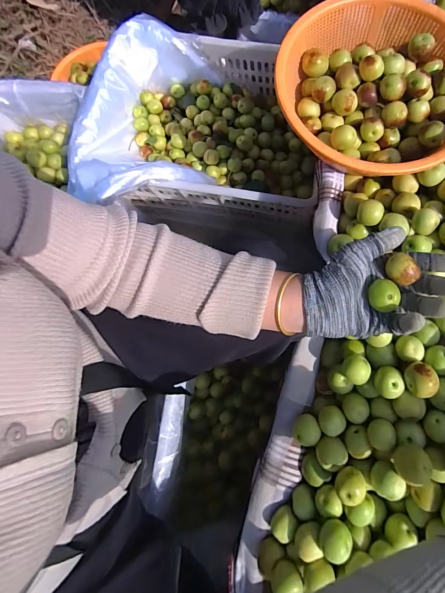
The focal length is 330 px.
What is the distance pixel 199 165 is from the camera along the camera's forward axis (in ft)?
2.203

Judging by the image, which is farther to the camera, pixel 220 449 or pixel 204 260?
pixel 220 449

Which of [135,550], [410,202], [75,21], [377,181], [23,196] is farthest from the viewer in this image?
[75,21]

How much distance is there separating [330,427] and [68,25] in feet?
4.648

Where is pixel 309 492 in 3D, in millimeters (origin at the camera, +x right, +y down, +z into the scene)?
(109, 222, 426)

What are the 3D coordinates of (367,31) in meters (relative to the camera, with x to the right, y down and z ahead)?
(0.212, -0.392, 0.390)

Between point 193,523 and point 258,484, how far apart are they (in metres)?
0.302

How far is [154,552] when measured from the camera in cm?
47.7

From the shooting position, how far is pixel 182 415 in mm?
632

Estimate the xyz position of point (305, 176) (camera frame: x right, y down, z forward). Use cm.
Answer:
(19.2, -27.9, 69.0)

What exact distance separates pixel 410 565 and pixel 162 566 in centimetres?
32.3

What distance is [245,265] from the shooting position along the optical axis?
0.312m

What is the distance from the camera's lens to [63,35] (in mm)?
1053

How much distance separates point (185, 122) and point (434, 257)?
0.635 metres

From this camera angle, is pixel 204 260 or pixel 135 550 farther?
pixel 135 550

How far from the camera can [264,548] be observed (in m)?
0.445

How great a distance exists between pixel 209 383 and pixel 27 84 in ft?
2.513

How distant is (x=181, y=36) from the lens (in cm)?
61.0

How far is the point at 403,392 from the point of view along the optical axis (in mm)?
357

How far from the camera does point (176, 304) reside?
32.0 cm

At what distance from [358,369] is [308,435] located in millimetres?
99

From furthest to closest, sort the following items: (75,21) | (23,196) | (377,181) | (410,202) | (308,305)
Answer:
(75,21) → (377,181) → (410,202) → (308,305) → (23,196)

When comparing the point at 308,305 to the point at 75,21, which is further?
the point at 75,21
